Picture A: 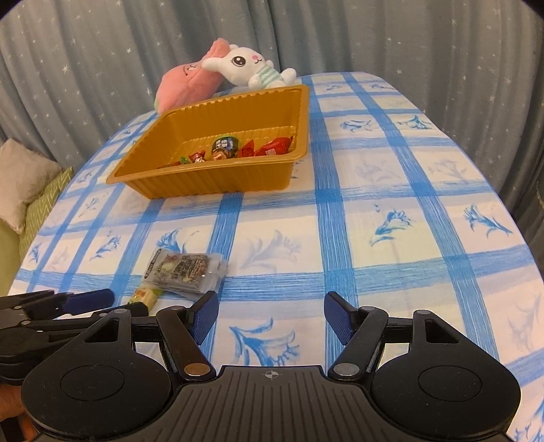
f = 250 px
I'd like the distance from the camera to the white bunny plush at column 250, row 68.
About 435 millimeters.

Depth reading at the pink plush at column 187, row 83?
About 475 millimeters.

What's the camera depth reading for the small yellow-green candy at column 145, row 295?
About 217 millimeters.

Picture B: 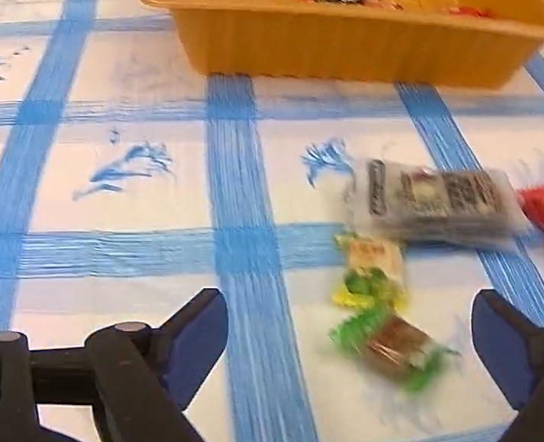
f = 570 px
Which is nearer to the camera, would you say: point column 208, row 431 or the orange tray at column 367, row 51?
Point column 208, row 431.

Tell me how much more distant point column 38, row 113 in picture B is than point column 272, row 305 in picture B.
About 82 millimeters.

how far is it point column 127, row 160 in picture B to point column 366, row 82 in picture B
About 161 millimeters.

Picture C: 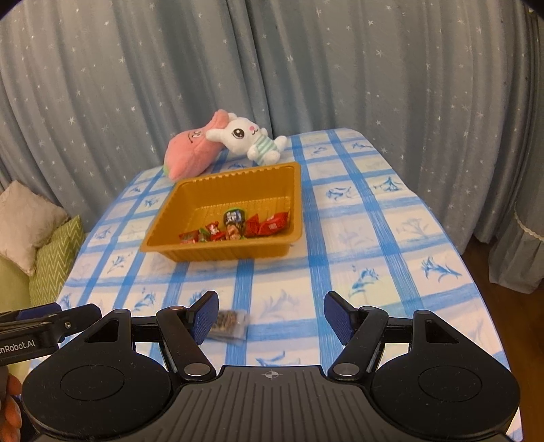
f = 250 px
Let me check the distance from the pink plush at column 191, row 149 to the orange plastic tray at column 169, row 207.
About 212 millimeters.

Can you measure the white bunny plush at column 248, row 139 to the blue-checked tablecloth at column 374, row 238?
About 370 millimeters.

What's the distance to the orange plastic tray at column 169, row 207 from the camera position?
About 473 millimeters.

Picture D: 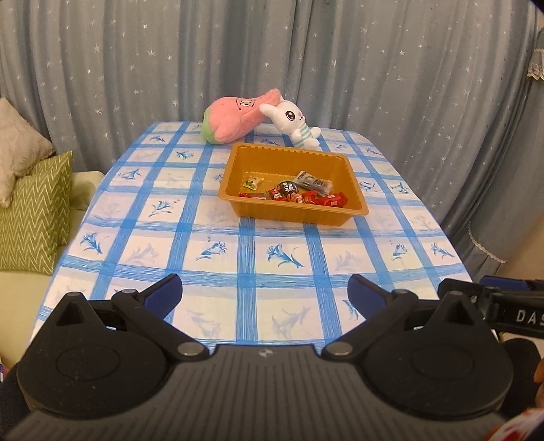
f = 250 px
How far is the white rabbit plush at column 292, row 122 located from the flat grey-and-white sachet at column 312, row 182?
About 199 millimeters.

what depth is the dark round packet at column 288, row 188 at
About 532 millimeters.

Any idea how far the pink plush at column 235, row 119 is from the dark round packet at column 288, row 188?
About 260 millimeters.

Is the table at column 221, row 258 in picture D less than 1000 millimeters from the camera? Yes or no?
Yes.

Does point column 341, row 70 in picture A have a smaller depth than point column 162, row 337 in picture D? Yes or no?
No.

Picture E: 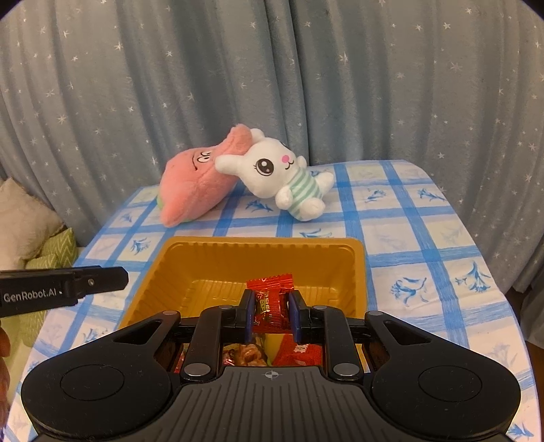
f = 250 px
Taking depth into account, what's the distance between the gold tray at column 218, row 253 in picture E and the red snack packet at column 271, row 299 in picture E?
About 212 millimeters.

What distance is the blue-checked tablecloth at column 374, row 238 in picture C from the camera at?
About 386 millimeters.

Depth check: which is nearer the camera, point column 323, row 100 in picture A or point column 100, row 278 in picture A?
Point column 100, row 278 in picture A.

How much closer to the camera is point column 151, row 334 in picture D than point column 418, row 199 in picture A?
181 millimeters.

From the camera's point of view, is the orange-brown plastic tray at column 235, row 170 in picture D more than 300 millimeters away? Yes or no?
Yes.

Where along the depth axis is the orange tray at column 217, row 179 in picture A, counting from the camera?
About 286 millimeters.

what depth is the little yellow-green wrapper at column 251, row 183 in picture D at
About 547 millimeters.

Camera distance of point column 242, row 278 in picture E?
About 348 millimeters.

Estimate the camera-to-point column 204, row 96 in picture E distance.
About 599 millimeters.

